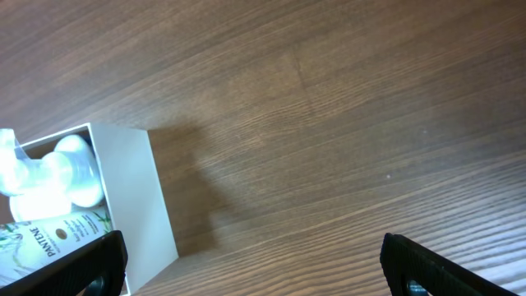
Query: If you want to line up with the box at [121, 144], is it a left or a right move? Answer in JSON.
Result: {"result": "left"}
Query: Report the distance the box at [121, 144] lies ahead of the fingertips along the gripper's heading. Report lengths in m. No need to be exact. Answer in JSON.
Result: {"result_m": 0.22}
